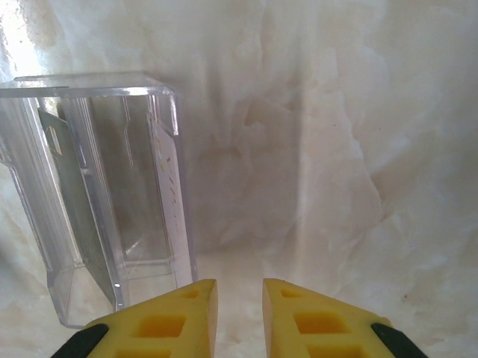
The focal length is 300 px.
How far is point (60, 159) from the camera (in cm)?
14.6
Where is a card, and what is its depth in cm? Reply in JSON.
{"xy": [71, 194], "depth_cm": 15.4}
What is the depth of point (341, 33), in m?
0.13
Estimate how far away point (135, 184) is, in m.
0.15
